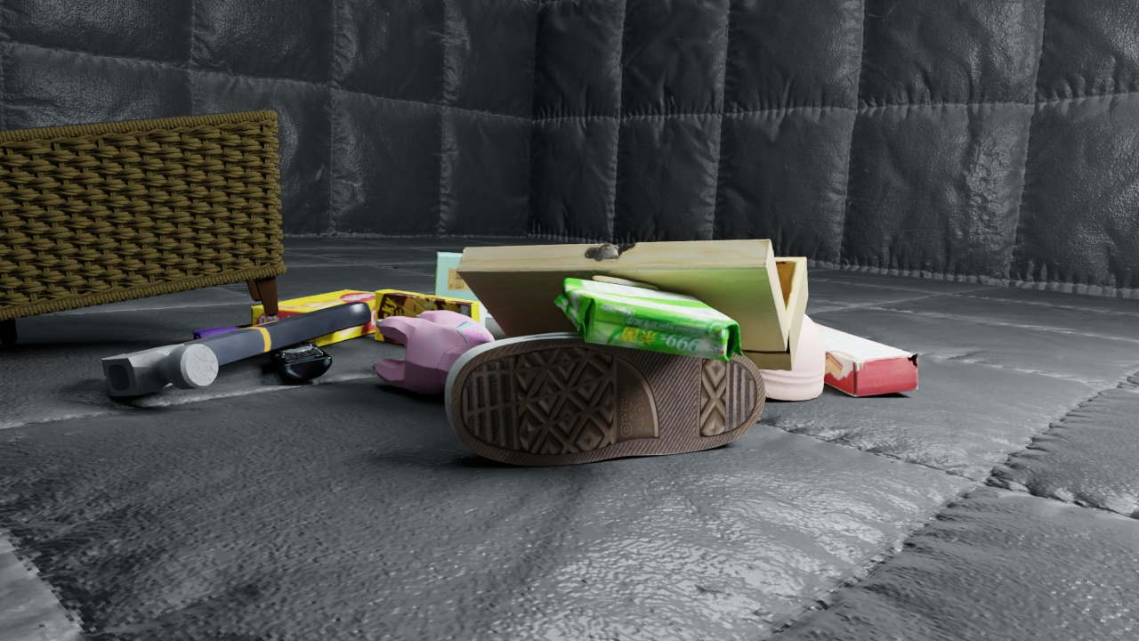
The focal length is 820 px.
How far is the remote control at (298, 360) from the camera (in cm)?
80.4
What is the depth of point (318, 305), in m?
0.994
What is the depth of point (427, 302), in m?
0.939
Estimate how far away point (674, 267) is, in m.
0.657
